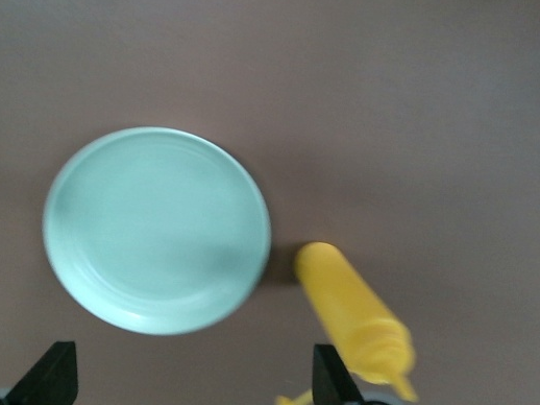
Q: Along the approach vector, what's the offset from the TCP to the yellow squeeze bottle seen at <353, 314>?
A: Estimated 4.7 inches.
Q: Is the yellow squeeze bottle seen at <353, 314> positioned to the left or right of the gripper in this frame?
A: Confirmed: right.
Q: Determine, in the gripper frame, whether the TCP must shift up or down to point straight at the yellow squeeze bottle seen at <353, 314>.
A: It's down.
